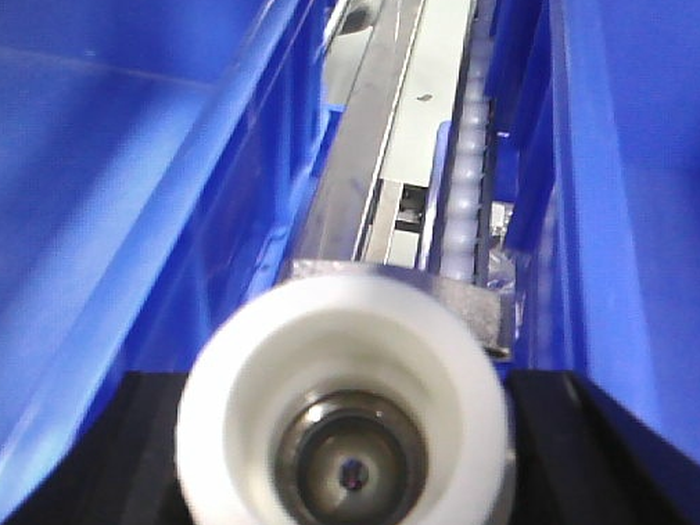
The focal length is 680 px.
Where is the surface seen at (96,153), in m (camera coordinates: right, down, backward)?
(-0.182, -0.079, -0.500)

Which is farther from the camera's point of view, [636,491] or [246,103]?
[246,103]

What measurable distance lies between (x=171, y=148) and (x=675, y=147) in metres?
0.363

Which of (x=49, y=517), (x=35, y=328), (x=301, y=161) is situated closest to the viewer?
(x=49, y=517)

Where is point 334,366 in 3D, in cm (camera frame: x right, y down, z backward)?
(-0.2, 1.5, -10.3)

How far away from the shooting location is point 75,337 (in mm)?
195

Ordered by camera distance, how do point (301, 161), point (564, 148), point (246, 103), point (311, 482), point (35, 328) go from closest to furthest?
point (311, 482) → point (564, 148) → point (246, 103) → point (35, 328) → point (301, 161)

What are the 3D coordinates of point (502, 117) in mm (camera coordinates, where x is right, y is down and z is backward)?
(123, -117, -555)

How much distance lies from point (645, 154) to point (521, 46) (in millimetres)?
119

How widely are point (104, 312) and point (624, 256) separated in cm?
15.0

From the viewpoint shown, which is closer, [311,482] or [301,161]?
[311,482]

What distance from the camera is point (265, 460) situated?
9.7 cm

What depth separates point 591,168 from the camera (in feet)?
0.766

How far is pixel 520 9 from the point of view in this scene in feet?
1.659

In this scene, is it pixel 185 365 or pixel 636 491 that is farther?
pixel 185 365

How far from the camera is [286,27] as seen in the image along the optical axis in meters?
0.340

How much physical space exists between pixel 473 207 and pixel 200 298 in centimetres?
27.8

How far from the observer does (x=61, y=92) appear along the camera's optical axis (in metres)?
0.538

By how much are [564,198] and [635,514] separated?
0.158m

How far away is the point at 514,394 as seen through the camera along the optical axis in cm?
10.2

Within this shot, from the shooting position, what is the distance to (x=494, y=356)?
0.325 m

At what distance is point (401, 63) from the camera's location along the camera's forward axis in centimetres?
60.4
